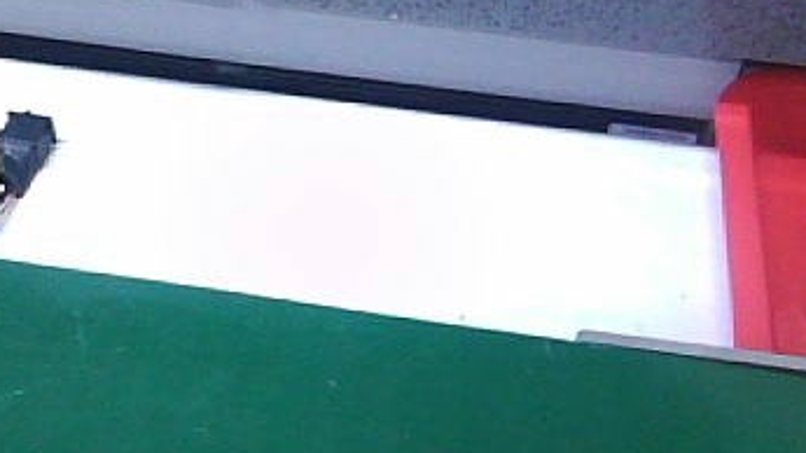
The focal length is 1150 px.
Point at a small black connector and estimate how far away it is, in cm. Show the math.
Location: (26, 141)
Edges: (3, 185), (38, 116)
Size in pixels = sqrt((38 - 3)^2 + (185 - 116)^2) = 77 px
Actual size ≈ 3.5 cm
Distance = focal length * actual size / size in pixels = 1150 * 3.5 / 77 = 52.3 cm
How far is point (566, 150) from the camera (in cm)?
51.1
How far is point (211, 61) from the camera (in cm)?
54.3
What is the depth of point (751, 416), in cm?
33.8
